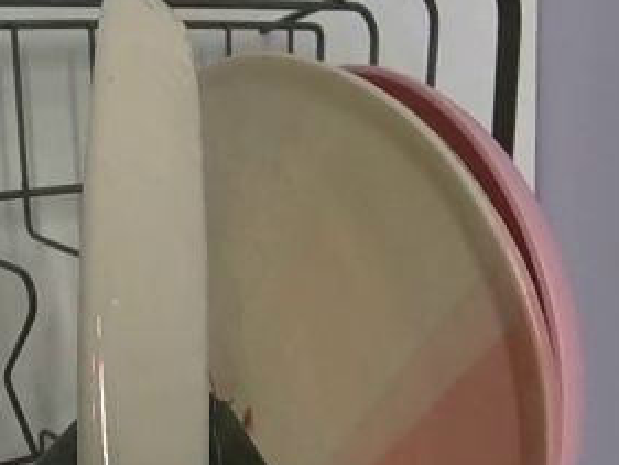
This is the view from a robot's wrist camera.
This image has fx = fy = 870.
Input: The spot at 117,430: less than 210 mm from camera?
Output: yep
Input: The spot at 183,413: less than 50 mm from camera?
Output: nope
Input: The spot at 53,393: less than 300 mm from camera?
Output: nope
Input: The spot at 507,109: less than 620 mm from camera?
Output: yep
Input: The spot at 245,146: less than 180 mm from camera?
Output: nope
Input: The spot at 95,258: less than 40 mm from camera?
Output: nope
